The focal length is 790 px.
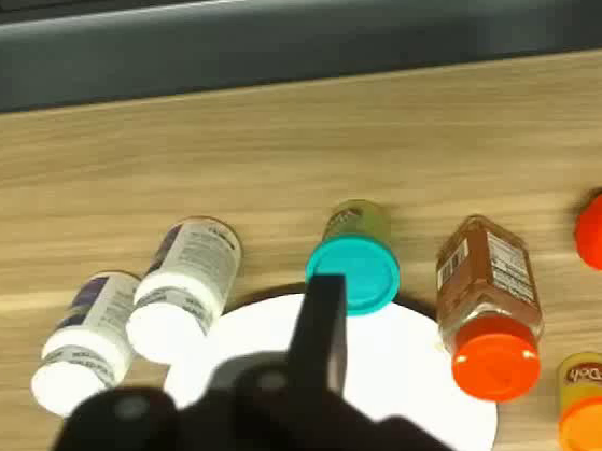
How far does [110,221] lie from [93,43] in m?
0.94

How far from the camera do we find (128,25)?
4.367 ft

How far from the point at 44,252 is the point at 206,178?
0.12 m

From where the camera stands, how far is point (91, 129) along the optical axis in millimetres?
464

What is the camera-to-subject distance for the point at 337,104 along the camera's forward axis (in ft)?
1.43

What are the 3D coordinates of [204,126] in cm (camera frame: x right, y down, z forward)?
(-5.3, -5.6, 45.3)

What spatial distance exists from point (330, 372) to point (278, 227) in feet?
1.17

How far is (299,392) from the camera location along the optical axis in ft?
0.38

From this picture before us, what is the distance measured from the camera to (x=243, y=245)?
0.49 m

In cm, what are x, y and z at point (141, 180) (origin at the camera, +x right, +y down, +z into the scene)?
(-9.1, -2.7, 47.7)

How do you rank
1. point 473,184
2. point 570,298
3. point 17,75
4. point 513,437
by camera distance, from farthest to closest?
point 17,75 > point 513,437 > point 570,298 > point 473,184

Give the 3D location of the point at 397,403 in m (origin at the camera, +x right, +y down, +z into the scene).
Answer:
(0.067, 0.122, 0.541)

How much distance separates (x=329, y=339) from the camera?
130mm

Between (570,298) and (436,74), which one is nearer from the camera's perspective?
(436,74)

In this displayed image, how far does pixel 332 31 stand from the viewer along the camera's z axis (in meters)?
1.29

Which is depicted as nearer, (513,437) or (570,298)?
(570,298)

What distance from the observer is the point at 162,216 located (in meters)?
0.49

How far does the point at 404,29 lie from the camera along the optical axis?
1.27 metres

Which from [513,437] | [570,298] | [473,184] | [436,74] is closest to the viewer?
[436,74]

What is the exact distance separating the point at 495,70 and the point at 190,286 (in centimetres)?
19.8

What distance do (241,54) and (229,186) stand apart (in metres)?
0.90

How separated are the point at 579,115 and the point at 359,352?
0.21 m
